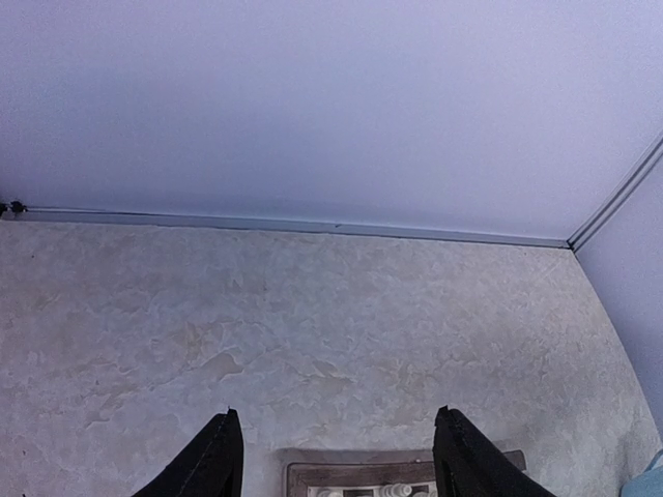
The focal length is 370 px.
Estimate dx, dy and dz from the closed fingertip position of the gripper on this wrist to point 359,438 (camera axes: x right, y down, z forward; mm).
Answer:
(28, 150, 258)

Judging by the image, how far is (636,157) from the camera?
59.6 cm

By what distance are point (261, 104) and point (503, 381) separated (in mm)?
481

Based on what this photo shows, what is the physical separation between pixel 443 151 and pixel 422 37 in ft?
0.609

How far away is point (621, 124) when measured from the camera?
513 mm

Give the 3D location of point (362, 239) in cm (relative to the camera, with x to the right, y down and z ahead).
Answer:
(4.4, -1.4, 54.3)

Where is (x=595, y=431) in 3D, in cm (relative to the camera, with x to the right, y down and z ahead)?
(42.7, 29.7, 43.6)

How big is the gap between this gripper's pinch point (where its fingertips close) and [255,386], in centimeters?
29.0

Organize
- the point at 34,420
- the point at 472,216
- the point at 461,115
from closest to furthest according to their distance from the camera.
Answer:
the point at 34,420, the point at 461,115, the point at 472,216

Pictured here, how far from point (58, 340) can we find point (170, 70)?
12.35 inches

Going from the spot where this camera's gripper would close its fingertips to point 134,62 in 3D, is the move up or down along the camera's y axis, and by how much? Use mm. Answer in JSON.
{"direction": "up", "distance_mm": 248}

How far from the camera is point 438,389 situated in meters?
0.418

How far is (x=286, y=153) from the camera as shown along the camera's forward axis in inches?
18.04

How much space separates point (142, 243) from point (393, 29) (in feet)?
1.286

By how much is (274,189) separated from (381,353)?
26.2cm

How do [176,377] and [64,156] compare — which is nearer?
[176,377]

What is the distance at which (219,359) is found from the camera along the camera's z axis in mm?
363

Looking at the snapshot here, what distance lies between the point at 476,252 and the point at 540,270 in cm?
17.0

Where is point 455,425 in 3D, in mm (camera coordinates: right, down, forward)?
(31, 45, 82)

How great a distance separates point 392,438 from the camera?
1.186 ft

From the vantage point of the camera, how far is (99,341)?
32.7cm

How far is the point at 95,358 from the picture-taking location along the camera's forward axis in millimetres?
313

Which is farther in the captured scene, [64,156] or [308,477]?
[64,156]

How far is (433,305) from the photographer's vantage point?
50.4cm

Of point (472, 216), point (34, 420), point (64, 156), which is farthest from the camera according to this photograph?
point (472, 216)

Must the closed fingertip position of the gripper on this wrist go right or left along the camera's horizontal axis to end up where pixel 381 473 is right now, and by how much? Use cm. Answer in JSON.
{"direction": "right", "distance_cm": 4.7}

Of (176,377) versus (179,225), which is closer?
(176,377)
